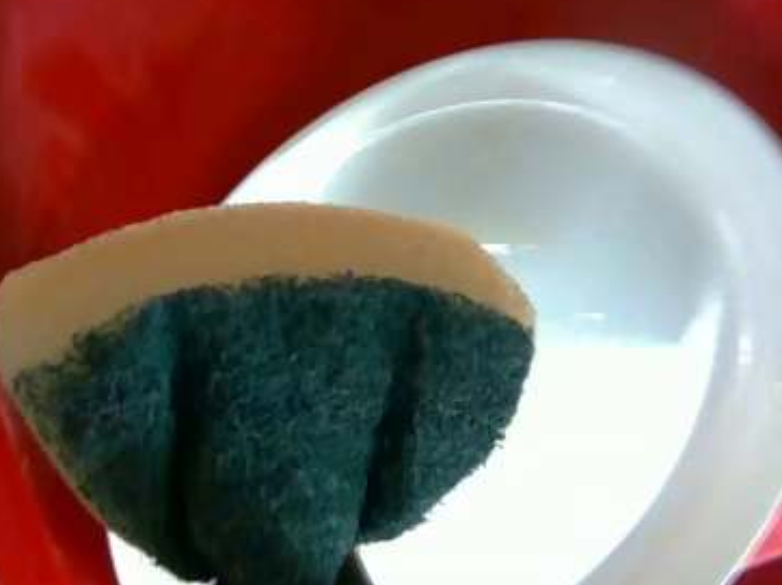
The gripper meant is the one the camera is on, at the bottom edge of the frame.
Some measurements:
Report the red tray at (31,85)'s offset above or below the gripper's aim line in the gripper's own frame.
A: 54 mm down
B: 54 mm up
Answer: B
